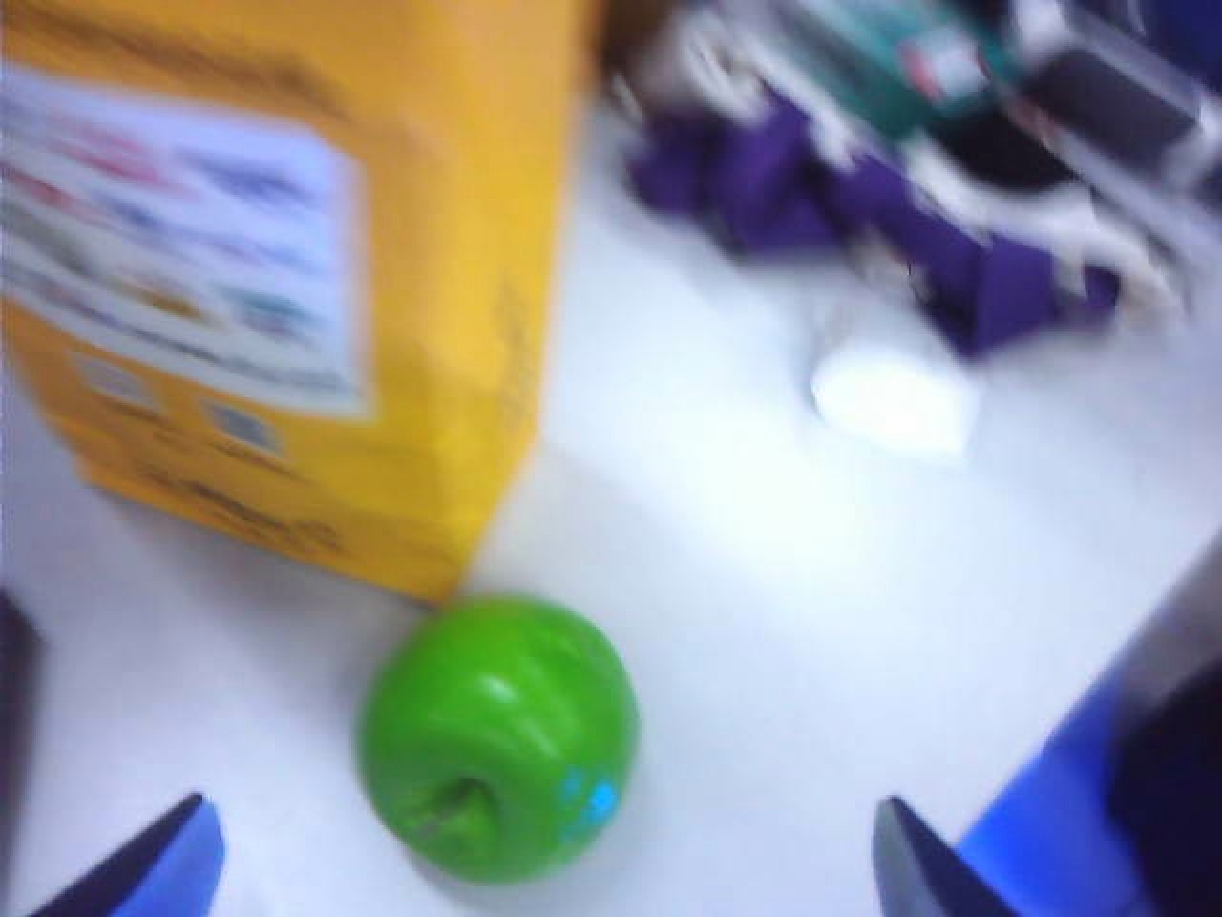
the on-screen vertical direction for getting the bag at (289, 268) to the apple is down
the way the bag at (289, 268) has to move sideways to be horizontally centred in the shot: right.
With respect to the apple, the bag at (289, 268) is positioned to the left in the frame.
